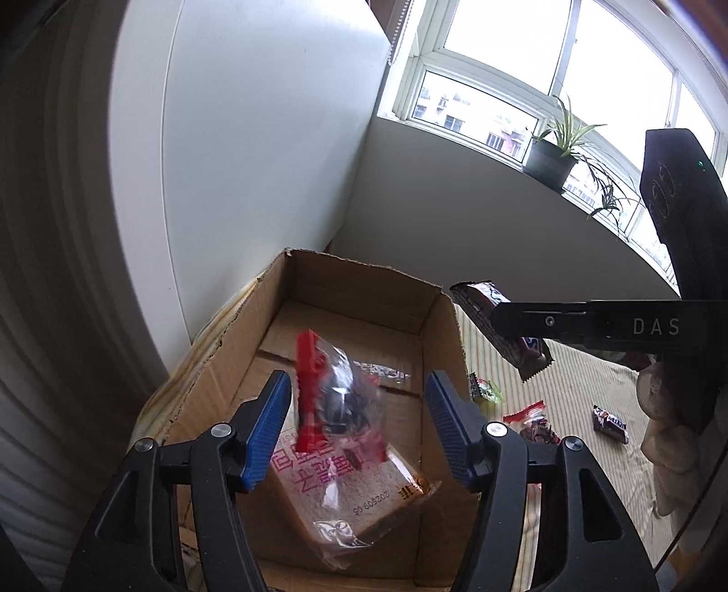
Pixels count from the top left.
does the green candy near <485, 390> sit closer to the lens than the point at <200, 429> does
No.

how far the red-topped bag near <530, 419> from the wrapped bread slice near <364, 492>
(Unit: millimetres)
191 millimeters.

What's the depth of the open cardboard box near <228, 346> in this frame, in millimetres?
171 millimeters.

